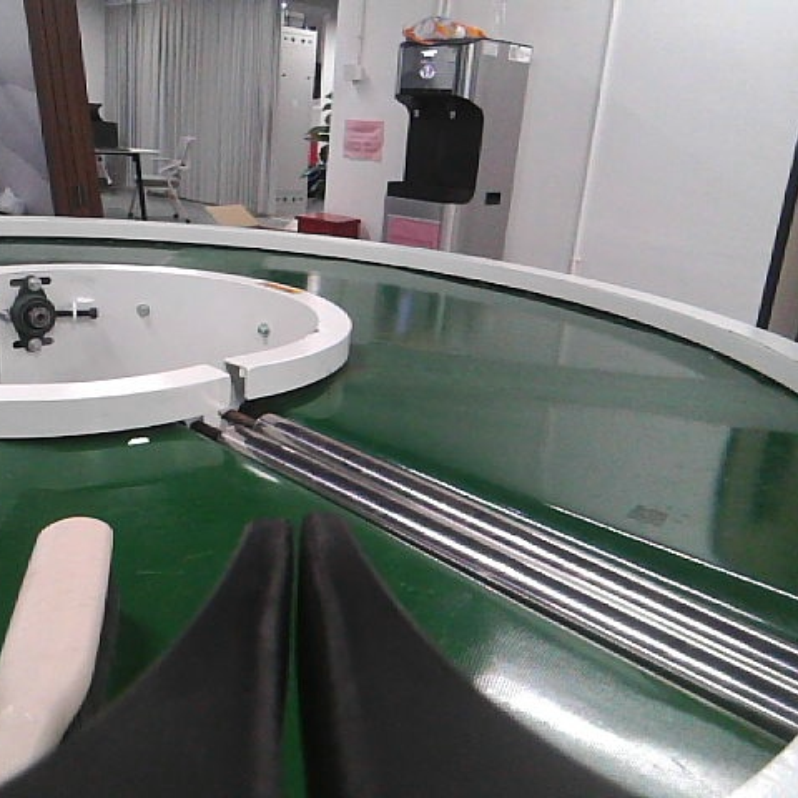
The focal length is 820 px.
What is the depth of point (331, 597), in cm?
9.2
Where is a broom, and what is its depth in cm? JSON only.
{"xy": [54, 639], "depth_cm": 32.7}
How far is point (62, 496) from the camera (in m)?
0.571
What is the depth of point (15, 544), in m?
0.507
